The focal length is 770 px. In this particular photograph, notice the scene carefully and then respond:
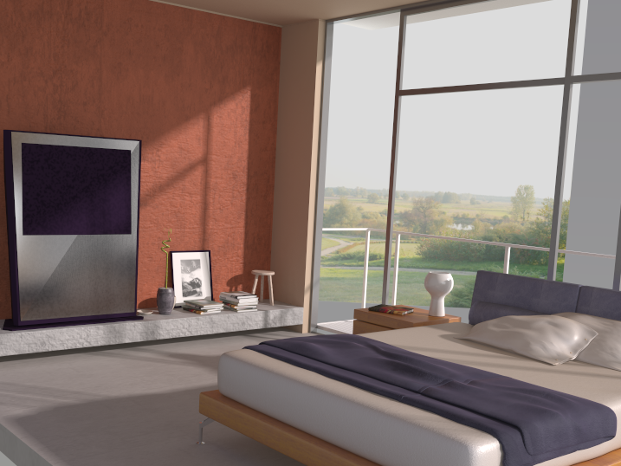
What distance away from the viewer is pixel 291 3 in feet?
23.1

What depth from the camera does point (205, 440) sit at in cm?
453

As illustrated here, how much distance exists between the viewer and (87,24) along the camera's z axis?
22.0 ft

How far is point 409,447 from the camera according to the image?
10.8 ft

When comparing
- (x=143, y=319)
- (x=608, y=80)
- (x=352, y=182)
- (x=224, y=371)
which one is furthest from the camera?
(x=352, y=182)

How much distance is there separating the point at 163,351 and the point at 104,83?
8.04ft

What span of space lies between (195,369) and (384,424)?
10.0ft

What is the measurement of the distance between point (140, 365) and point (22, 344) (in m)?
0.94

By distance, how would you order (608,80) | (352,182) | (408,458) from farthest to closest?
1. (352,182)
2. (608,80)
3. (408,458)

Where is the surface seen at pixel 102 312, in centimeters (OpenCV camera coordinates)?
(-178, 68, 649)

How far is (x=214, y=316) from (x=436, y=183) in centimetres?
1849

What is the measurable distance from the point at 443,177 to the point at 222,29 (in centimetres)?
1793

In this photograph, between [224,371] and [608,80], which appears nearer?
[224,371]

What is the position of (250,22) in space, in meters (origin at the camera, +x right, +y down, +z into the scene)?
(-0.61, -2.12, 7.84)

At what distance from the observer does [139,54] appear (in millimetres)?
7052

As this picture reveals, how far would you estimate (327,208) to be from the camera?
24.8 meters

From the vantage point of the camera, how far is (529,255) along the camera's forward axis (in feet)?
82.2

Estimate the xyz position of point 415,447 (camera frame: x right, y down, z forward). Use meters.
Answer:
(0.45, 0.91, 3.27)

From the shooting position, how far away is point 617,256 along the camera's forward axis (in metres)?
5.53

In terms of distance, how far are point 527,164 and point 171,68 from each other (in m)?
19.4

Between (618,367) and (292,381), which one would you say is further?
(618,367)

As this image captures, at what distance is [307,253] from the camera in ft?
25.8

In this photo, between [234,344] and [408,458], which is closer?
[408,458]
